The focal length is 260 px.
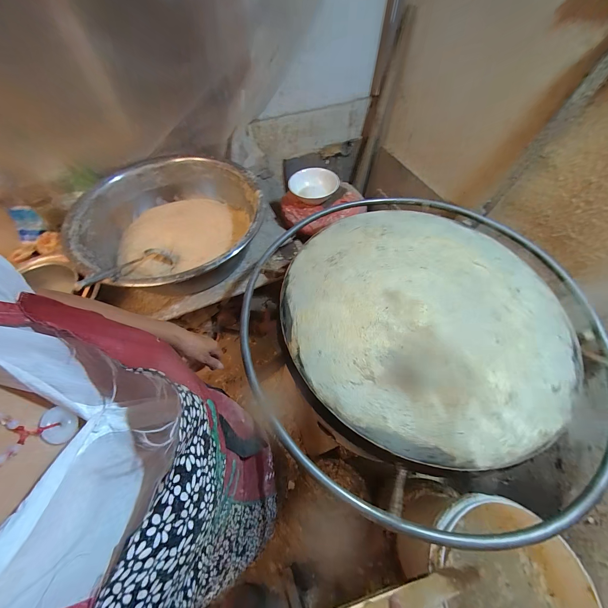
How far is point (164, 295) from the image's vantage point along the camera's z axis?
84.3 centimetres

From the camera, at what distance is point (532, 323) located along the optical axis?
57.7 cm

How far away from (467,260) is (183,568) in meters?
0.769

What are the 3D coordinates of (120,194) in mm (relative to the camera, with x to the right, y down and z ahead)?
(-691, -411, 979)

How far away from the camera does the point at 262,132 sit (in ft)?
3.409

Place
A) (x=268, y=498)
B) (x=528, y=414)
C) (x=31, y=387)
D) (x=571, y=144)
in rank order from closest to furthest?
(x=31, y=387), (x=528, y=414), (x=268, y=498), (x=571, y=144)

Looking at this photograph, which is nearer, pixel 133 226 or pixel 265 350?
pixel 133 226

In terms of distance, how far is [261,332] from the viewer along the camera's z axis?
144.7 centimetres

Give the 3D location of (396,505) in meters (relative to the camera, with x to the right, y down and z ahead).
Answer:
(0.149, 0.323, 0.417)

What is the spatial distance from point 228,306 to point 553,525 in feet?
4.454

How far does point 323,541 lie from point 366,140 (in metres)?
1.774

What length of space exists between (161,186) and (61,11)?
48.2 cm

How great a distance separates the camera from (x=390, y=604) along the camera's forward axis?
0.317 m

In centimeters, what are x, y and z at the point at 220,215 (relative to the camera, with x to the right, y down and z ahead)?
(-33.8, -35.7, 104.9)

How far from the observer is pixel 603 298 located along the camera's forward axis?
0.665 m

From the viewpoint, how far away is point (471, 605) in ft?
1.692

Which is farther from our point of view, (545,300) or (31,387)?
(545,300)

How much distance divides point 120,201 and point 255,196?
21.33 inches

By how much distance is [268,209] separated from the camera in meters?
1.047

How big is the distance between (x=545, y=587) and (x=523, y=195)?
3.175 feet

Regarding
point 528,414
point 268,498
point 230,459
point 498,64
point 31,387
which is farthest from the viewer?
point 498,64

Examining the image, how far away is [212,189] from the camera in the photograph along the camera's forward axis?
41.24 inches

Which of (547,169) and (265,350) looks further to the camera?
(265,350)
